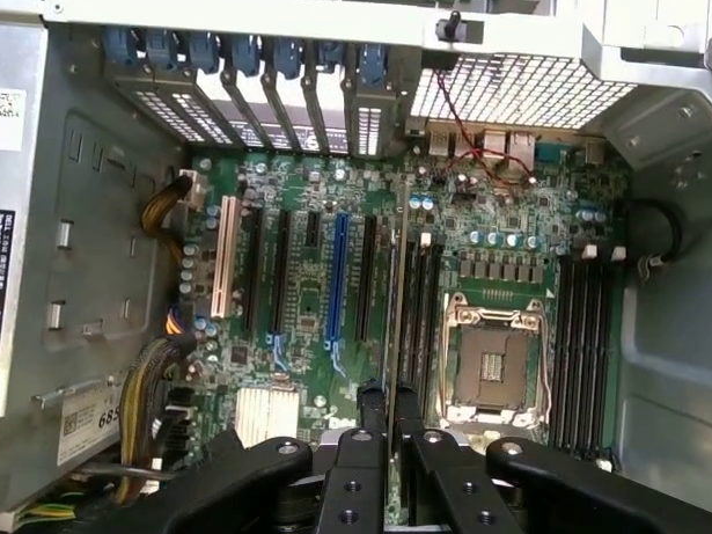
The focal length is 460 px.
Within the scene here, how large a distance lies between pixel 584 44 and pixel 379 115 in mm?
102

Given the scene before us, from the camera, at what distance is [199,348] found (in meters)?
0.329

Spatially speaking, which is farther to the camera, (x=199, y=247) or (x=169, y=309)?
(x=199, y=247)

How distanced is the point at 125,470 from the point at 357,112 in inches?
9.16

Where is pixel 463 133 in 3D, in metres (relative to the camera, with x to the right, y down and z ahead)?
(0.073, -0.091, 0.312)

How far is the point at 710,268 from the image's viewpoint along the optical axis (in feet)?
0.830

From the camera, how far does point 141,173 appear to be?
0.280 m

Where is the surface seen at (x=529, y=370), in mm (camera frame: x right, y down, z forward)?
(124, 74, 325)

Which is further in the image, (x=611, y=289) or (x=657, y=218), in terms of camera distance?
(x=611, y=289)

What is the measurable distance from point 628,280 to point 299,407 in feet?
0.829

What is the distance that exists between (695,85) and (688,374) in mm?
159

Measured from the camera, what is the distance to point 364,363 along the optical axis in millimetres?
327

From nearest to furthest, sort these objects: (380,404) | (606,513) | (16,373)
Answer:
(606,513), (380,404), (16,373)

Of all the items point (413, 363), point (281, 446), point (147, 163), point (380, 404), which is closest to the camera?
point (281, 446)

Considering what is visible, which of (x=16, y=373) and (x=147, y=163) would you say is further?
(x=147, y=163)

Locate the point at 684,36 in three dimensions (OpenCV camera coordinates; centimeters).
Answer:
(14.5, -10.2, 20.1)

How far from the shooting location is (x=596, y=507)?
0.084 meters

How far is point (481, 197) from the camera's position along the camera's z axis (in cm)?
33.3

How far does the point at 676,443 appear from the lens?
263 millimetres

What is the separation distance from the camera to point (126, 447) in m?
0.247

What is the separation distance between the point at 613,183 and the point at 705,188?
3.12 inches

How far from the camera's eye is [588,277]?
32.7 cm

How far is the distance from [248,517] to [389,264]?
0.250 meters
